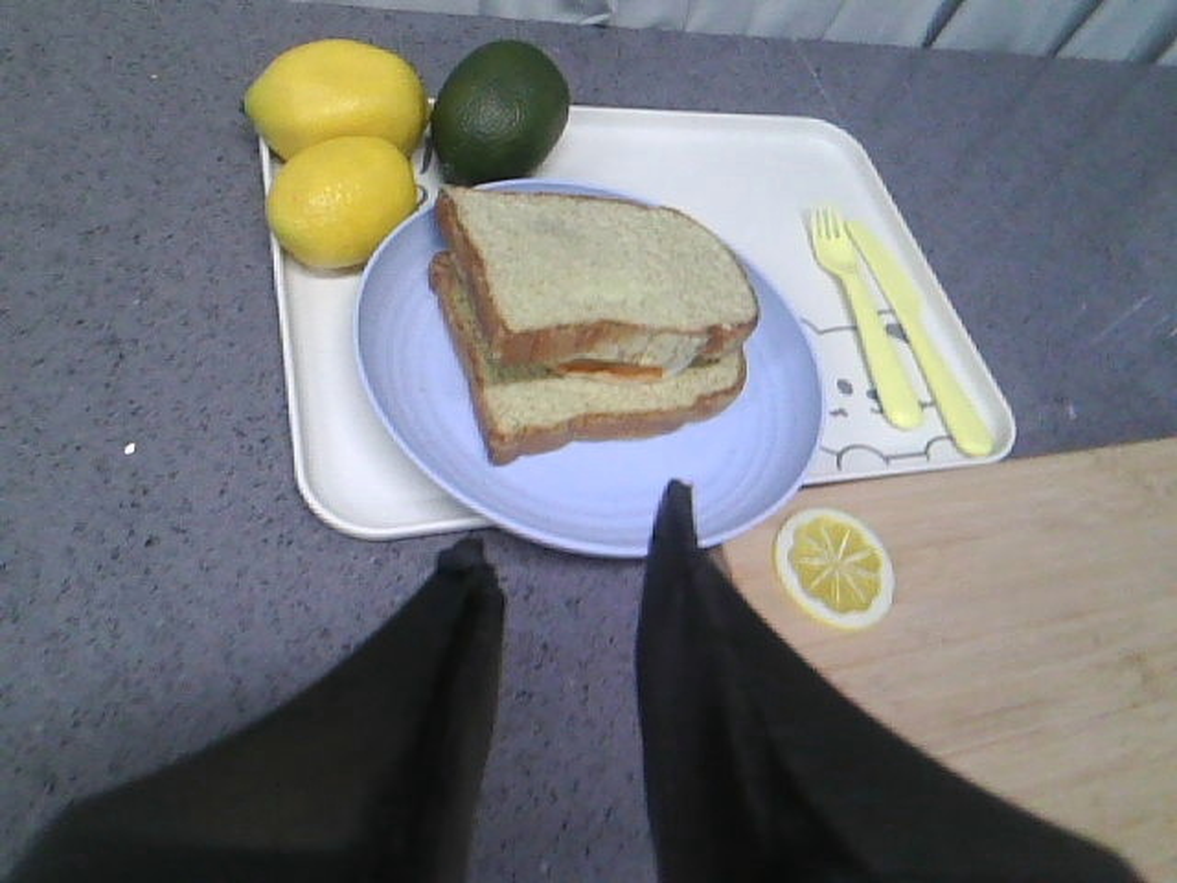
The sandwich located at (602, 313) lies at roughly 37.7 cm from the camera.
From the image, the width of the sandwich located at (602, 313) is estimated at 14.4 cm.
